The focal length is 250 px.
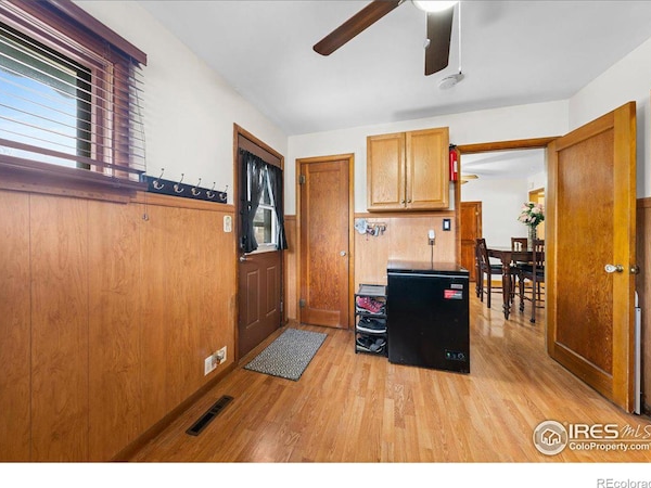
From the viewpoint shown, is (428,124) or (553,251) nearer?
(553,251)

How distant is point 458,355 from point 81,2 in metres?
3.20

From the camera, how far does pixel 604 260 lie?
6.11 feet

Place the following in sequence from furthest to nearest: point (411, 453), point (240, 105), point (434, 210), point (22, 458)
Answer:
point (434, 210) > point (240, 105) > point (411, 453) > point (22, 458)

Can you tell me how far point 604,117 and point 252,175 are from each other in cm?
278

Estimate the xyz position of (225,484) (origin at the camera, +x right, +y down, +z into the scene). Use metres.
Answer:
(-0.46, 1.09, 1.12)

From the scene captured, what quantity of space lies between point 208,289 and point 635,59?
344 centimetres

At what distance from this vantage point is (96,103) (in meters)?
1.21

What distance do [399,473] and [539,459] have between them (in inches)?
30.5

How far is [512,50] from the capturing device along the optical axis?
180cm

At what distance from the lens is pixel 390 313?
2290 millimetres

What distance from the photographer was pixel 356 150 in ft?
10.1

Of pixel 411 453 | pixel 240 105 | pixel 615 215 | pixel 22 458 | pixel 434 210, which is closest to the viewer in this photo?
pixel 22 458

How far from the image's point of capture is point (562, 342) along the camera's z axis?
2274 millimetres

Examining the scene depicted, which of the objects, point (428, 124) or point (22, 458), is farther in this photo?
point (428, 124)

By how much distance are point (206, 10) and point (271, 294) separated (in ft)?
8.06

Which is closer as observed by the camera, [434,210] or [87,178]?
[87,178]

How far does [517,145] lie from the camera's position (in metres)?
2.64

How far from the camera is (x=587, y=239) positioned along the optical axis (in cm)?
201

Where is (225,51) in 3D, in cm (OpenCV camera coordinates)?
(-72, -136, 175)

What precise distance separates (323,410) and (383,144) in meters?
2.48

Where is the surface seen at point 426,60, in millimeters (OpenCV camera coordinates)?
(589, -1078, 1487)

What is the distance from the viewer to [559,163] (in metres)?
2.34
